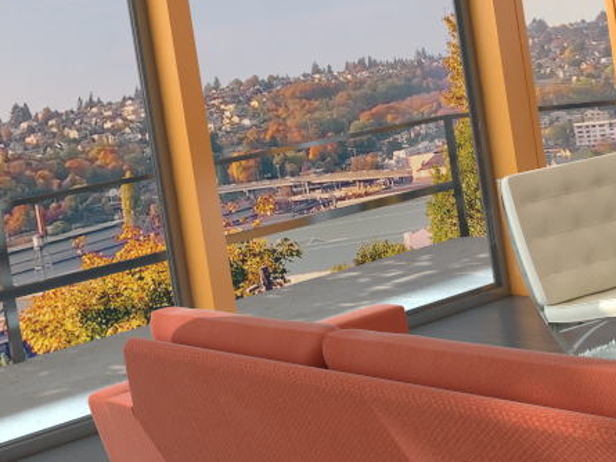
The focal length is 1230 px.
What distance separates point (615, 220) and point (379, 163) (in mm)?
1510

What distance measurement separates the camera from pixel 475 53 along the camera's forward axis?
644cm

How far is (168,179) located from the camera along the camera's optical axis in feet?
17.4

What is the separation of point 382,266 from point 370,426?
3935mm

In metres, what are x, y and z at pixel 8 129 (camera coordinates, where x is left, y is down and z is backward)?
(1.20, -0.41, -4.88)

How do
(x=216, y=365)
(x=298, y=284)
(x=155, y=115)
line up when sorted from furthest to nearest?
(x=298, y=284) > (x=155, y=115) > (x=216, y=365)

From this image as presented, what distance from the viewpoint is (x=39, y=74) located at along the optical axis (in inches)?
195

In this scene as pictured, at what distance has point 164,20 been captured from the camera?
16.8 ft

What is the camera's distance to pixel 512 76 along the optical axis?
6.37 metres

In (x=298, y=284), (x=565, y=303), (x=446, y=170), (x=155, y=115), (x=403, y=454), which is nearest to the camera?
(x=403, y=454)

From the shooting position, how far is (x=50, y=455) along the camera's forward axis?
16.0 ft

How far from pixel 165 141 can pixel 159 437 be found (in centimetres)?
260

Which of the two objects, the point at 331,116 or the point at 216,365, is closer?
the point at 216,365

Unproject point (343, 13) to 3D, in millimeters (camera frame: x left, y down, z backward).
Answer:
(-176, -1062, -5930)

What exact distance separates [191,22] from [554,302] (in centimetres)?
189

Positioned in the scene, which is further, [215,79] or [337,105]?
[337,105]

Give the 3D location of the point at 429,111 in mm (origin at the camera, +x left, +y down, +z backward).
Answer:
(-622, -614, -6283)

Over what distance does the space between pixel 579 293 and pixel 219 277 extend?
151 cm

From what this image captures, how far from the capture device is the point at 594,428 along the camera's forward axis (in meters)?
1.77

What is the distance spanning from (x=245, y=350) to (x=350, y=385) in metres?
0.42

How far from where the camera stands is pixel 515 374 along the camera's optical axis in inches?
78.0

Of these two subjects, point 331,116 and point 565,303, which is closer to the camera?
point 565,303

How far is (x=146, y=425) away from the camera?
9.46 ft
